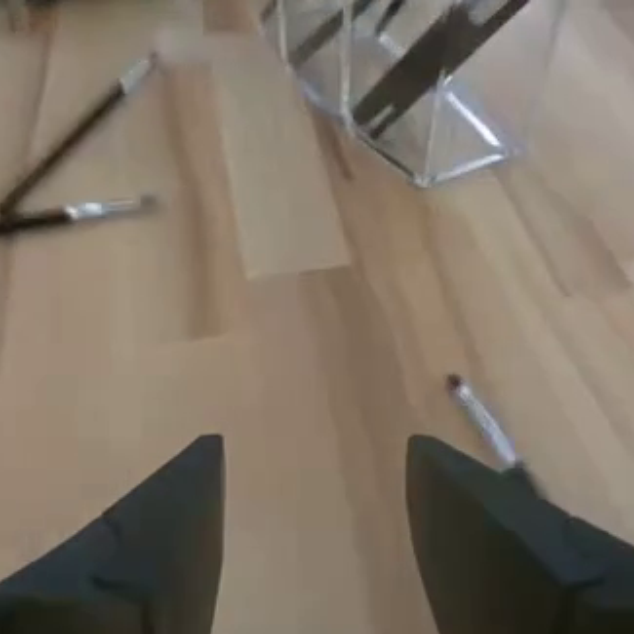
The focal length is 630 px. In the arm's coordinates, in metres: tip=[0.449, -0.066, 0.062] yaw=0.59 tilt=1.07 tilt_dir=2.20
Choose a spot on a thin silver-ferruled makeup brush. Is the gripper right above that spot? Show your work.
Thin silver-ferruled makeup brush: pixel (484, 424)
Going straight down, the gripper lands at: (320, 612)
Gap right in the image: about 0.054 m
Gap up in the image: about 0.055 m
Image right, in the arm's axes = (cos(yaw), sin(yaw)) = (cos(0.59), sin(0.59)) = (0.831, 0.556)
Image up, in the arm's axes = (-sin(yaw), cos(yaw)) = (-0.556, 0.831)
Move = gap right * image right + gap up * image up = 0.054 * (0.831, 0.556) + 0.055 * (-0.556, 0.831) = (0.014, 0.076) m
New position = tip + move = (0.449, -0.066) + (0.014, 0.076) = (0.463, 0.010) m
Length of the move = sqrt(0.014^2 + 0.076^2) = 0.077 m
Lined up (within 0.02 m)? 0.077 >= 0.02, so no
